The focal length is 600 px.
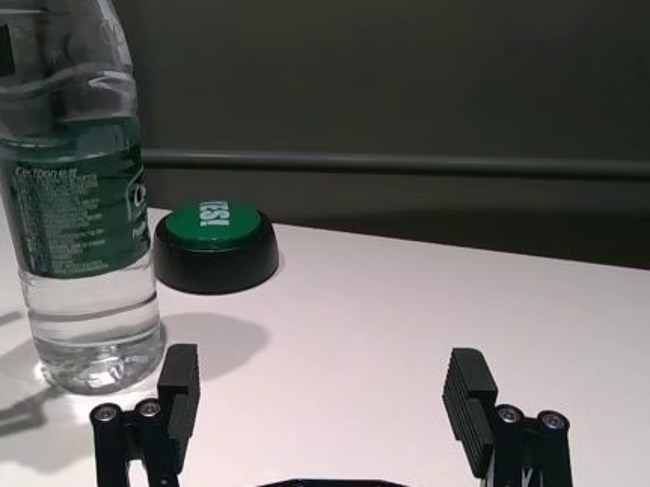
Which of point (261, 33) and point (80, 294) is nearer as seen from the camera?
point (80, 294)

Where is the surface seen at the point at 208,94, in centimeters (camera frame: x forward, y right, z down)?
(90.0, -17.5, -22.3)

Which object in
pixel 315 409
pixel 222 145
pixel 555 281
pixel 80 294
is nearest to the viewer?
pixel 80 294

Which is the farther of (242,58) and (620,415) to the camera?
(242,58)

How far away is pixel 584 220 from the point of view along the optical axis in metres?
0.969

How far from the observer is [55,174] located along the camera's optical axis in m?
0.229

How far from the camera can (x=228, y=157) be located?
73.7cm

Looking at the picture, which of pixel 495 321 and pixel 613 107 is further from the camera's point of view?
pixel 613 107

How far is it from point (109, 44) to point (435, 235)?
32.03 inches

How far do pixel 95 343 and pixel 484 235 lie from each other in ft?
2.666

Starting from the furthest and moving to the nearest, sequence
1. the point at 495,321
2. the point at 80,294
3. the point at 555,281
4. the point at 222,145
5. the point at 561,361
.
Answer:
the point at 222,145 → the point at 555,281 → the point at 495,321 → the point at 561,361 → the point at 80,294

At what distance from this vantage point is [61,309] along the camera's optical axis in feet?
0.838

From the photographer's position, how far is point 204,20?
0.854 metres

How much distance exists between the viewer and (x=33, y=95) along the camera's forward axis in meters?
0.217

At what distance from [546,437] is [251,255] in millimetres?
262

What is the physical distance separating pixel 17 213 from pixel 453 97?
0.746m

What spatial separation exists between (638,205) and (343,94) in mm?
487

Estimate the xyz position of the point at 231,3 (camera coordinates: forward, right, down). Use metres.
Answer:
(0.842, -0.131, -0.332)

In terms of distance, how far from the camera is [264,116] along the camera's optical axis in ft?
2.995

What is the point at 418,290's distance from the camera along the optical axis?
0.388m

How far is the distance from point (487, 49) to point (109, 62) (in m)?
0.724

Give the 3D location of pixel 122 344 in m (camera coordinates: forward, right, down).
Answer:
(0.278, -0.098, 0.049)

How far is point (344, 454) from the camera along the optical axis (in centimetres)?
25.6
